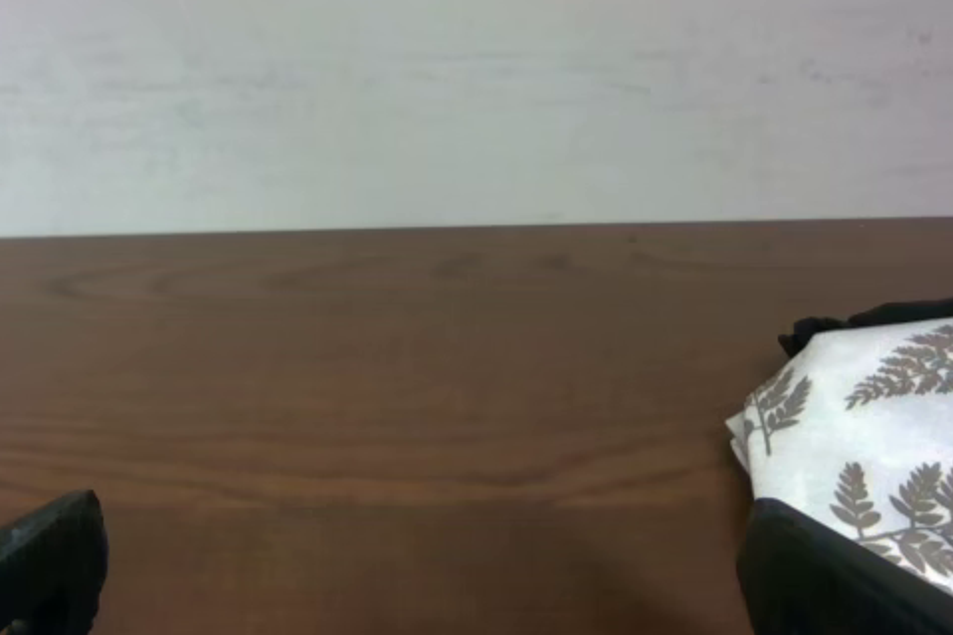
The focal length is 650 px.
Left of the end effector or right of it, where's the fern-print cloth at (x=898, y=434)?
Should be right.
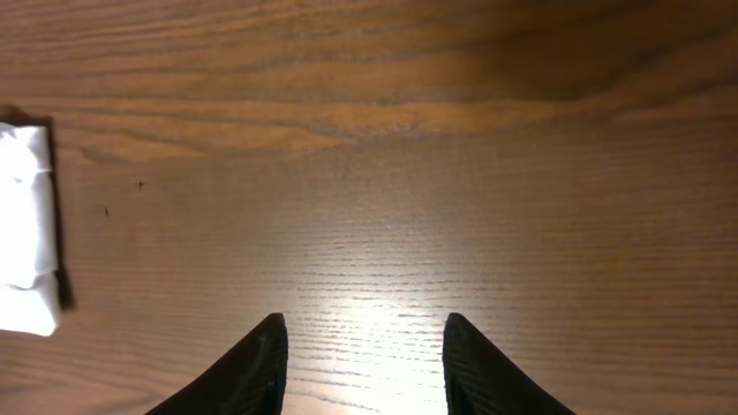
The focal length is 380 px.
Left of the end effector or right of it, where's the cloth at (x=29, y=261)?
Should be left.
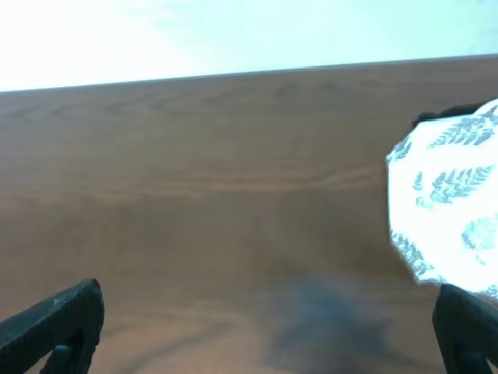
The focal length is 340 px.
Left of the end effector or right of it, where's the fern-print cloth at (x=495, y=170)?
Should be right.
